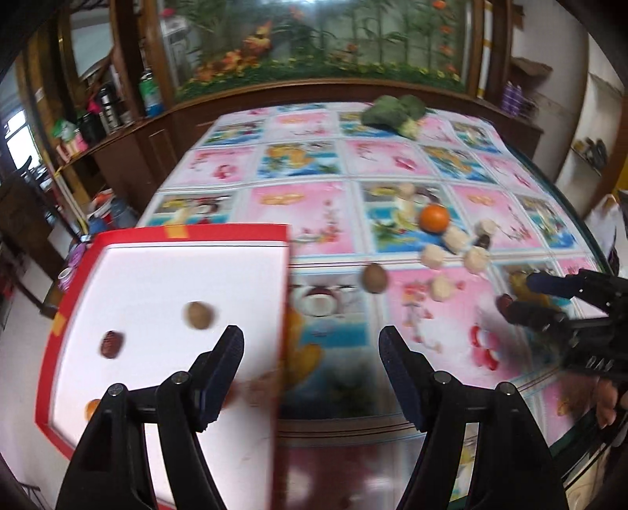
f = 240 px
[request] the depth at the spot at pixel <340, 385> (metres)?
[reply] 0.16
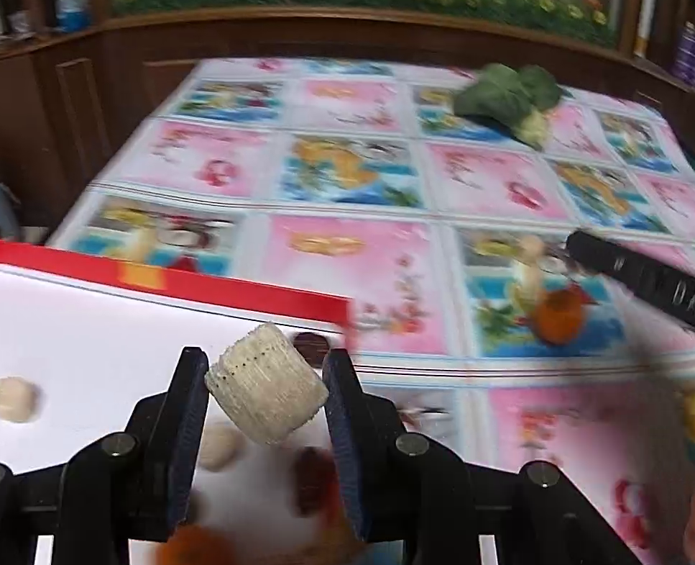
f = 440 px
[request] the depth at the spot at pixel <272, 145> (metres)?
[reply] 0.43
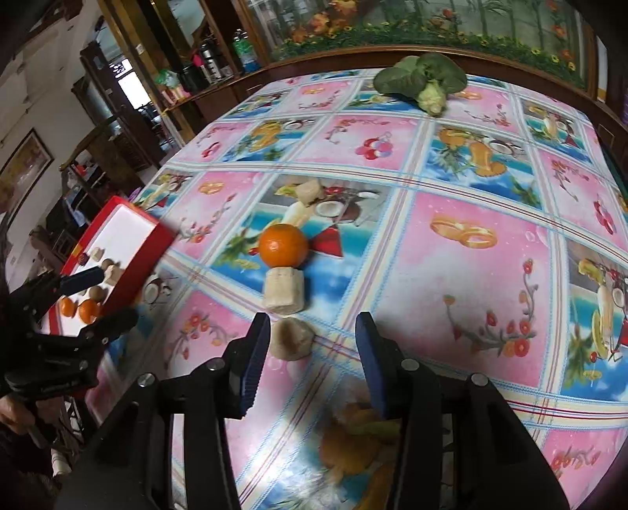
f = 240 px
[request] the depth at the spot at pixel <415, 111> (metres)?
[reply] 0.27
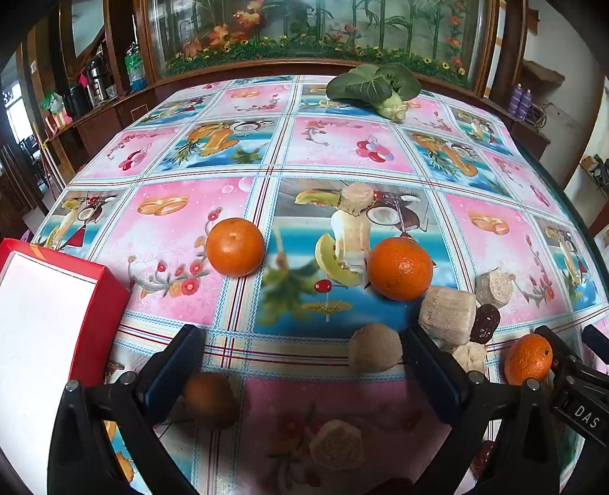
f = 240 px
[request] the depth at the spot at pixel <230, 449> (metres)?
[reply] 0.07
